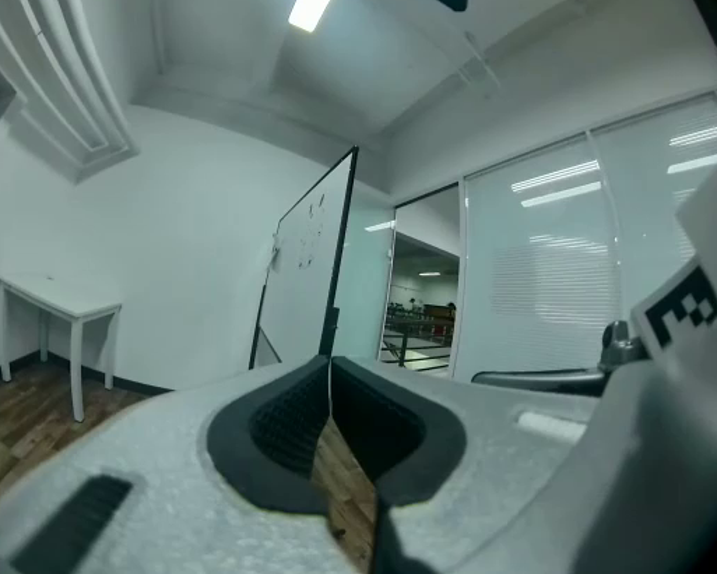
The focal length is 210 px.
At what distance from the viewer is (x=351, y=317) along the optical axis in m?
2.242

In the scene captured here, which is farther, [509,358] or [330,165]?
[330,165]

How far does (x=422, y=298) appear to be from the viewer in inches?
115.31

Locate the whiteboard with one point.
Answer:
(305,268)

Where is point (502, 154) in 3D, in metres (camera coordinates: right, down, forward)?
(1.356, -1.142, 1.536)

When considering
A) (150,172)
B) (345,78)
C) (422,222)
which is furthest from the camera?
(422,222)

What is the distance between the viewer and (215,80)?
134.3 centimetres

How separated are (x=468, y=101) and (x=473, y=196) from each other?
4.161ft

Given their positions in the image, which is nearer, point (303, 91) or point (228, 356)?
point (228, 356)

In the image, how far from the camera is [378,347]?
8.068ft

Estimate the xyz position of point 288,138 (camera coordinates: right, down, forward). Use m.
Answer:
(-0.741, -1.631, 1.890)

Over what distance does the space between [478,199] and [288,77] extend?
250.0 cm

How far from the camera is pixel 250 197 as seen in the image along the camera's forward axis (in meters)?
1.642

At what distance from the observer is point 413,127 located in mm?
2398

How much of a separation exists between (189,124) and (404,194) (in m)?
2.488

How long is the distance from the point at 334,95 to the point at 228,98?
1303mm

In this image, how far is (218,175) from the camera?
4.803 ft

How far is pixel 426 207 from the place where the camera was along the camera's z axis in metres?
2.746
